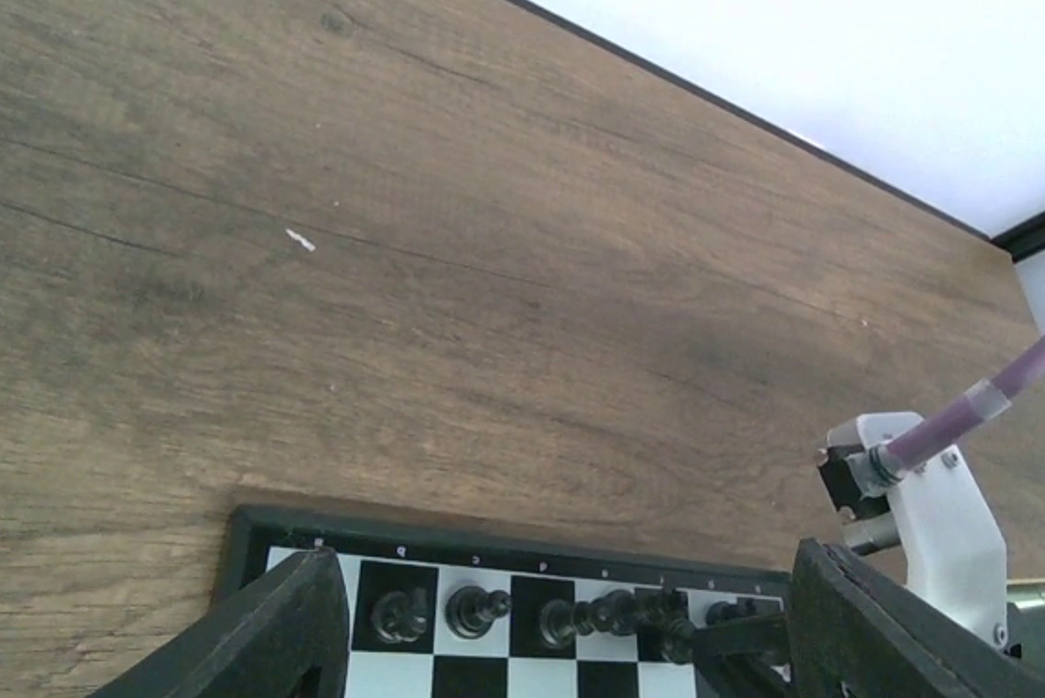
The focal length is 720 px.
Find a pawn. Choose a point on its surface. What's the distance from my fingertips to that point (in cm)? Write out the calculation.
Where the fingertips would meet: pixel (570, 590), depth ~ 9.5 cm
Pawn: pixel (474, 607), depth ~ 27.2 cm
Forward = object depth - fingertip depth = 27.2 - 9.5 = 17.7 cm
Right of the fingertips ~ -3.5 cm
Down from the fingertips ~ 7.1 cm
Distance = sqrt(forward**2 + right**2 + down**2) = sqrt(17.7**2 + (-3.5)**2 + 7.1**2) = 19.4 cm
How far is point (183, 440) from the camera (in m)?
0.27
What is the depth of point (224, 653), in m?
0.07
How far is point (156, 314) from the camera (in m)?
0.28
